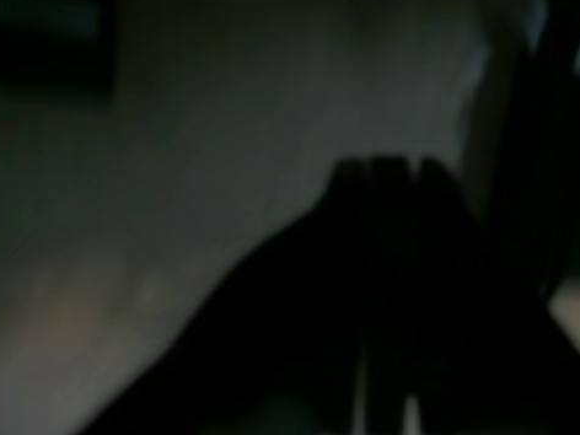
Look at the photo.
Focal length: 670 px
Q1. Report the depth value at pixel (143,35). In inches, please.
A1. Roughly 26.0in.

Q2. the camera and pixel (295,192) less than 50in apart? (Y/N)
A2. Y.

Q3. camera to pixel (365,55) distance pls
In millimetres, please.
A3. Roughly 651mm.

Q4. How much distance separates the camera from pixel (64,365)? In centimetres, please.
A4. Roughly 88.4cm.

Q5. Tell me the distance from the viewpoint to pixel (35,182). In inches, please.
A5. Roughly 29.7in.

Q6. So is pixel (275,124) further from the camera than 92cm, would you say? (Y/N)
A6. N.

